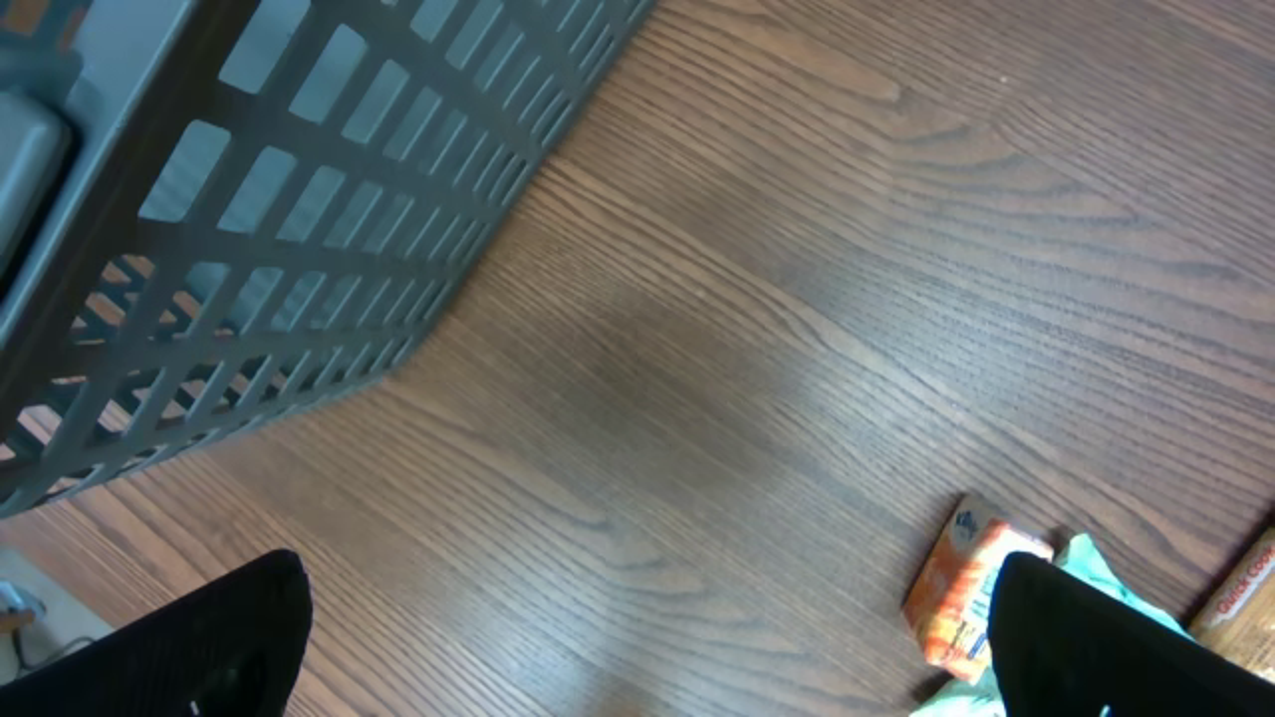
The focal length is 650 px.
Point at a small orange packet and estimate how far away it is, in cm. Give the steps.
Pixel: (949, 598)
Opposite edges: (928, 663), (1008, 524)
Size in the image = √((1008 - 928)² + (663 - 524)²) = 160 px
Actual size ≈ 7.4 cm
Distance = focal length × actual size / size in the image = 650 × 7.4 / 160 = 30.1 cm
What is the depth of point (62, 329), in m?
0.144
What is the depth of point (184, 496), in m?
0.424
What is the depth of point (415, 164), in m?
0.234
